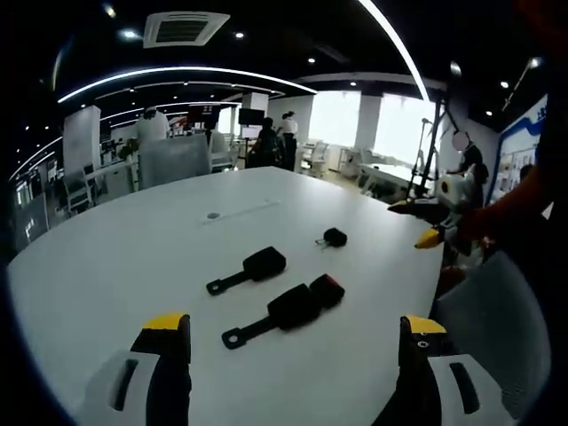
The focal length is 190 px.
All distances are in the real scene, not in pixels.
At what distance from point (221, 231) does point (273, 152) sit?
2.564 metres

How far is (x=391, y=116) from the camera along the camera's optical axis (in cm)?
364.2

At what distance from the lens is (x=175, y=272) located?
0.309m

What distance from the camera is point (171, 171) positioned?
86.9 cm

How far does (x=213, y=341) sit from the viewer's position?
20.8 centimetres

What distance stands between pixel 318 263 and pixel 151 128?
238.8 cm

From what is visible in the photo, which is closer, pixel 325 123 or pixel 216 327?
pixel 216 327

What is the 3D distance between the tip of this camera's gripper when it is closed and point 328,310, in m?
0.190

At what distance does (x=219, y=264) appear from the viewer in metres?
0.353

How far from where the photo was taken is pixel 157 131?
1583mm

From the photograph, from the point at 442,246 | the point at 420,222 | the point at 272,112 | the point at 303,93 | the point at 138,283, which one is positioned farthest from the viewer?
the point at 272,112

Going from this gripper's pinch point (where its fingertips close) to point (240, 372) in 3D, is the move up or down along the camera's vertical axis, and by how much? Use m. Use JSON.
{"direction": "down", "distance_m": 0.120}

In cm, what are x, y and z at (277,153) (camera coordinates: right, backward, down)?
(-24.7, -284.5, -118.1)

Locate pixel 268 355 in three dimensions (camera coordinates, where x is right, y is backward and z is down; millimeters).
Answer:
(-32, -204, 167)

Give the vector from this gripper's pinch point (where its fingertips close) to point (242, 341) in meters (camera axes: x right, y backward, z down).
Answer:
(-0.071, -0.100, 0.096)

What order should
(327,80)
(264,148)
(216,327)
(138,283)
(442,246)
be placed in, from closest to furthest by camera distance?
(216,327), (138,283), (442,246), (264,148), (327,80)

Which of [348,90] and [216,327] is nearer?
[216,327]

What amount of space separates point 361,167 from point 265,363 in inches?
100.72

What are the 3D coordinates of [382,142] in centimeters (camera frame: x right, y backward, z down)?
(226.7, -404.3, -216.7)

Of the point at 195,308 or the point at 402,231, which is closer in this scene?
the point at 195,308

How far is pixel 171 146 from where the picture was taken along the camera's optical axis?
0.849 meters

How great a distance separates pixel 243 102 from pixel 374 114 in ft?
14.042

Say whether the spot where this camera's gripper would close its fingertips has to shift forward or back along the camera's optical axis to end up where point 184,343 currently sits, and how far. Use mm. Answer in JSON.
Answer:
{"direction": "back", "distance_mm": 49}

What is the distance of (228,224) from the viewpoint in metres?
0.493

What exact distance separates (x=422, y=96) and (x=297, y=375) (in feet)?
16.897

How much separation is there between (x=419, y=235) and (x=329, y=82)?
5.773 m

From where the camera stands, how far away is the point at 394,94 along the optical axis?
3330mm
